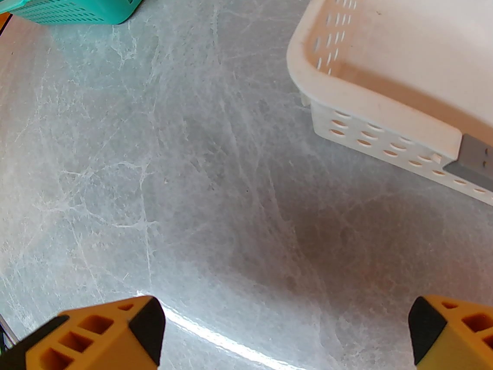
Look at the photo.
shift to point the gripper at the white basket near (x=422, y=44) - right by 10.0 centimeters, then up by 8.0 centimeters
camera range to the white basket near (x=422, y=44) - 17.7 centimeters
